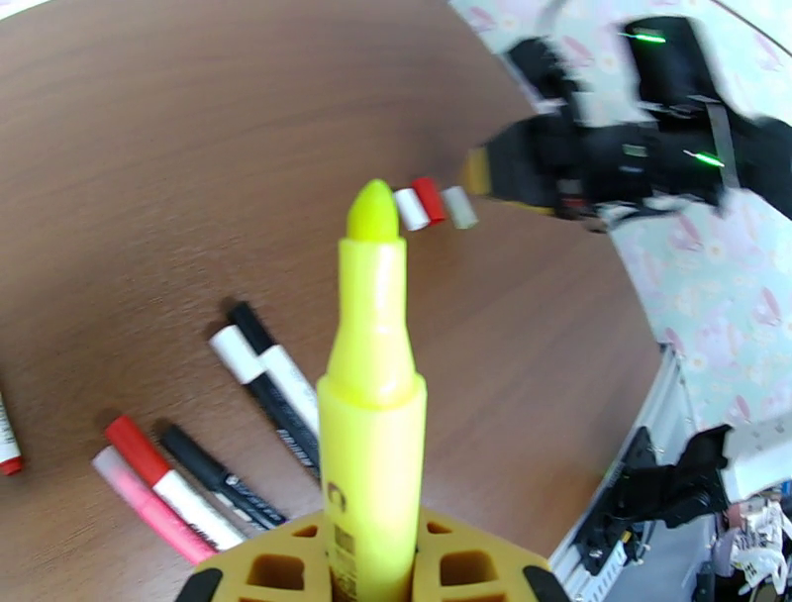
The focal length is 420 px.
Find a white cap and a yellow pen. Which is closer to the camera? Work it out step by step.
White cap: pixel (411, 210), depth ~ 31.4 cm
Yellow pen: pixel (372, 391), depth ~ 5.0 cm
Compare the depths: 5.0 < 31.4
Answer: yellow pen
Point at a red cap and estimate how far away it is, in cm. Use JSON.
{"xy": [125, 436], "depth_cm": 17.4}
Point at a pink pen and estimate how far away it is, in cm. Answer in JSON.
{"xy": [108, 462], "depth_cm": 16.7}
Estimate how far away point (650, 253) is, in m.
0.540
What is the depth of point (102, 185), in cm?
21.2
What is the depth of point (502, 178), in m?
0.268
